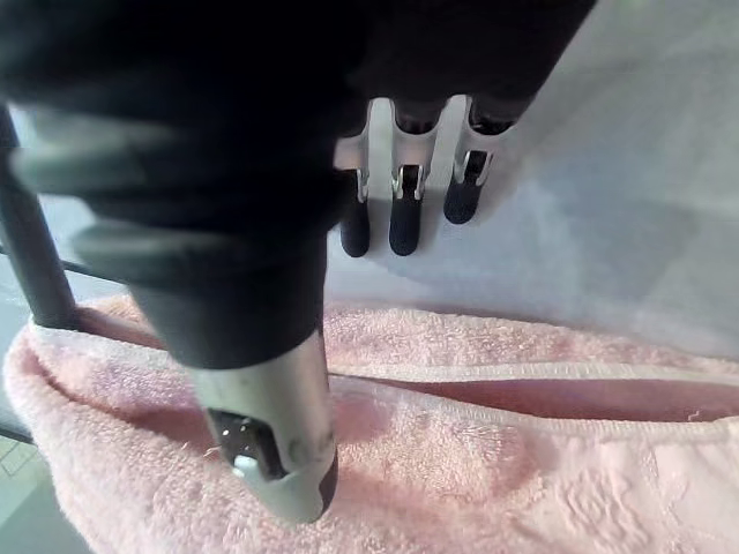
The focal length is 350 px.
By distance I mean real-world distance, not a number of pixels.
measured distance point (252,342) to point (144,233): 0.026 m
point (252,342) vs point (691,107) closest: point (252,342)
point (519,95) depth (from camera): 0.071 m
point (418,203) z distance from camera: 0.150 m
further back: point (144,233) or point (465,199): point (465,199)
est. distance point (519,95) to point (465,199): 0.072 m
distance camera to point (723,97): 0.120 m
